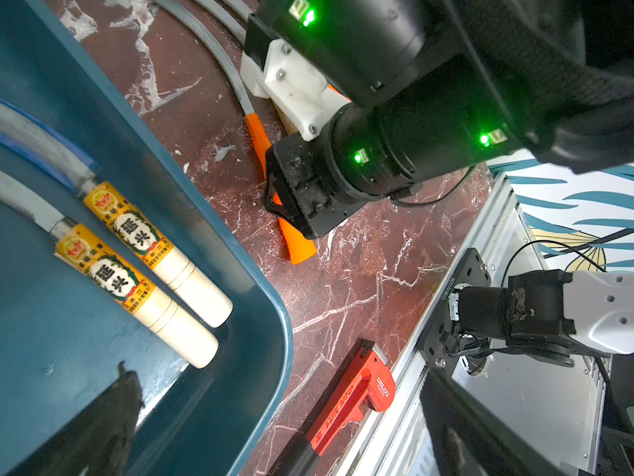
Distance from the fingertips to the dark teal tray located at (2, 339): 184 mm.
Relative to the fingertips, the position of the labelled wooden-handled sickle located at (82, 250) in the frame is higher.
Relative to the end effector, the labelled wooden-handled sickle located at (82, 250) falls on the left.
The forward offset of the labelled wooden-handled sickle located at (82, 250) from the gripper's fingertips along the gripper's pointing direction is 91 mm.
